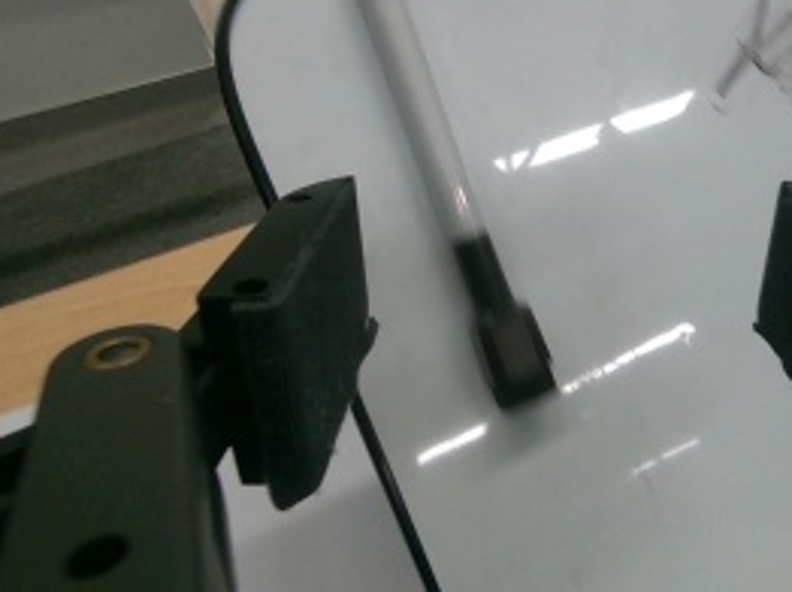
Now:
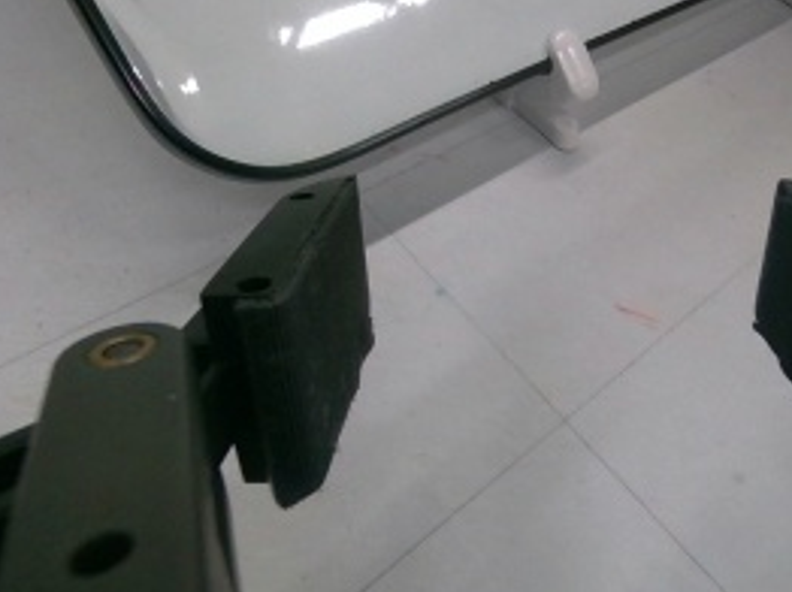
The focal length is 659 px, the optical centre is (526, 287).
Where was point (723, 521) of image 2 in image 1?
out of view
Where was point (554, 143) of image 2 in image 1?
out of view
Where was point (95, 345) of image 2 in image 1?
on the gripper
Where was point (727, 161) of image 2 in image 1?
out of view
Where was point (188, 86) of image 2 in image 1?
out of view
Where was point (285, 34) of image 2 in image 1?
out of view
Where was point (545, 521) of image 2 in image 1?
out of view
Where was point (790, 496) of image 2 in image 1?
out of view
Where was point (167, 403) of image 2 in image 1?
on the gripper
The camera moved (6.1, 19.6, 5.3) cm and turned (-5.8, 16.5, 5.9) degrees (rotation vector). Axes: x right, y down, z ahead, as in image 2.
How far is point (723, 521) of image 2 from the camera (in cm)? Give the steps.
Match in image 1: out of view, so can't triangulate
Depth ~ 16.3 cm
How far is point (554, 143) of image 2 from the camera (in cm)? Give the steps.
Match in image 1: out of view, so can't triangulate
Depth ~ 22.7 cm
